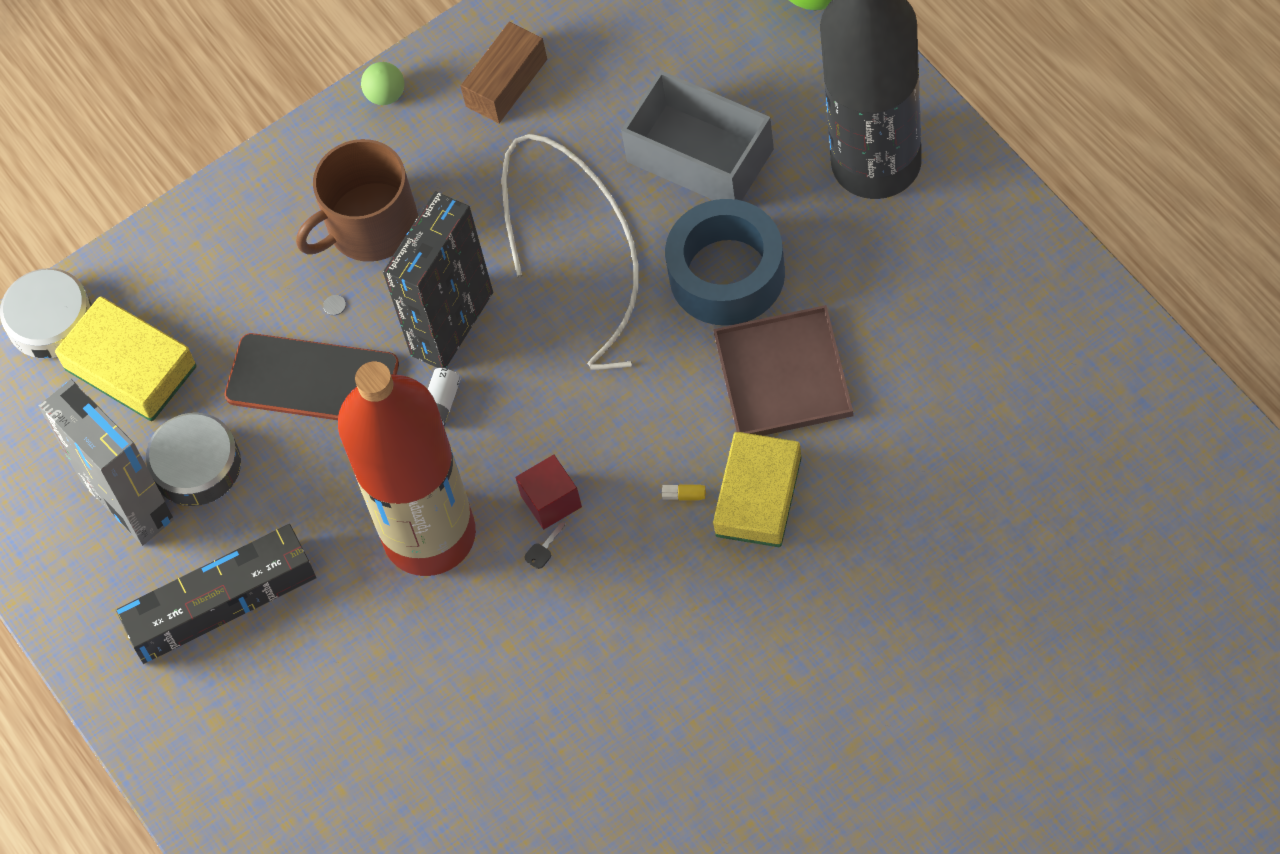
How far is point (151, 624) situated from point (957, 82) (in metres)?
1.582

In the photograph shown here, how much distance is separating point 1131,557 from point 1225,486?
0.367 ft

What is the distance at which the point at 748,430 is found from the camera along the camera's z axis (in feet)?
9.936

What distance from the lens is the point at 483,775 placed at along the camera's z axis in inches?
114.23

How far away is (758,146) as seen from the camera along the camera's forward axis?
3121 mm

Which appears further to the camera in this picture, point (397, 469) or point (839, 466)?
point (839, 466)

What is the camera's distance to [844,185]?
313.5 centimetres

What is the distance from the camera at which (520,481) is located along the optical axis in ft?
9.788

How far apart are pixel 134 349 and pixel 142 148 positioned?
116.8 cm

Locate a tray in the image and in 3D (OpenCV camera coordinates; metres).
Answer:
(783, 372), at (0.135, -0.051, 3.053)

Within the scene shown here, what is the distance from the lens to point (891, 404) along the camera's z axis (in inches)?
119.30

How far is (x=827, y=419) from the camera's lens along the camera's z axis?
3.024 metres

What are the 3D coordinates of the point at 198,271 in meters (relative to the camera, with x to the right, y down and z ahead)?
(-0.430, -0.152, 3.167)

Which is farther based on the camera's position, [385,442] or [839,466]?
[839,466]

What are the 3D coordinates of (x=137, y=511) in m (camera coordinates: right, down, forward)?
(-0.462, 0.078, 2.987)

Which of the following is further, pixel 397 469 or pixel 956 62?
pixel 956 62

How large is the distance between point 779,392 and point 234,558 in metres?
0.529

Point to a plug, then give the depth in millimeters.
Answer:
(684, 492), 2994 millimeters

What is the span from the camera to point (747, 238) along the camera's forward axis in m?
3.112
